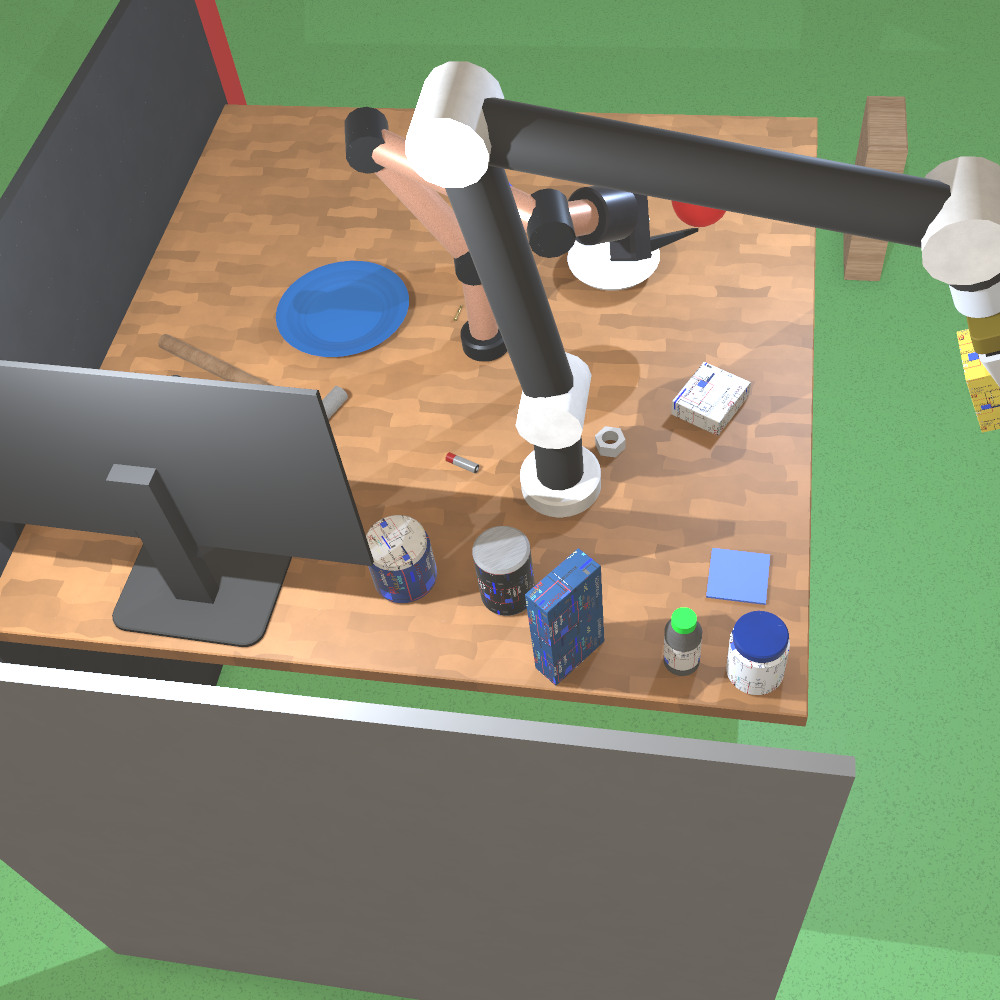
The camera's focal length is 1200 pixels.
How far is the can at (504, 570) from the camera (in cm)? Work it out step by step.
Actual size ≈ 7.1 cm
Opposite edges: (477, 576), (532, 565)
Apparent size = √((532 - 477)² + (576 - 565)²) = 56 px
Depth = focal length × actual size / apparent size = 1200 × 7.1 / 56 = 152.1 cm
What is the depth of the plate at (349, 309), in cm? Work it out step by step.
Actual size ≈ 21.5 cm
Opposite edges: (277, 309), (407, 309)
Apparent size = 407 - 277 = 130 px
Depth = focal length × actual size / apparent size = 1200 × 21.5 / 130 = 198.5 cm
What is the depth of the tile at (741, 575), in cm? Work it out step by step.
Actual size ≈ 7.7 cm
Opposite edges: (709, 572), (767, 579)
Apparent size = √((767 - 709)² + (579 - 572)²) = 58 px
Depth = focal length × actual size / apparent size = 1200 × 7.7 / 58 = 159.3 cm
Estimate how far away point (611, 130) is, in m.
1.191
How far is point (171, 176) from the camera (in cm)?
212.6
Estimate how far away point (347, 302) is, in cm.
196.2
